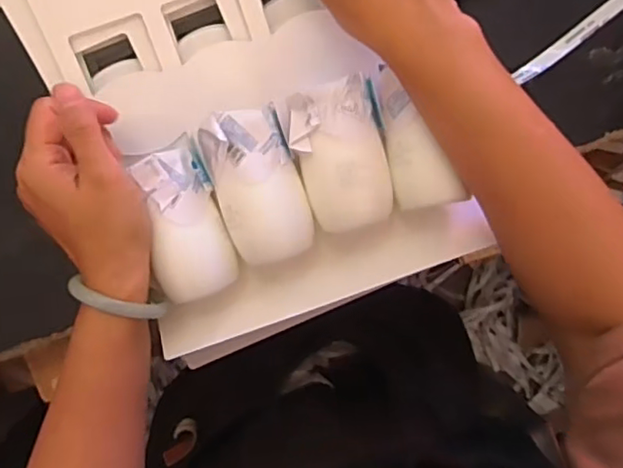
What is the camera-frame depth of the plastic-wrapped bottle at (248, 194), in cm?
39.6
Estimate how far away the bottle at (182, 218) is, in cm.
40.1
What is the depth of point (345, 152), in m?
0.38
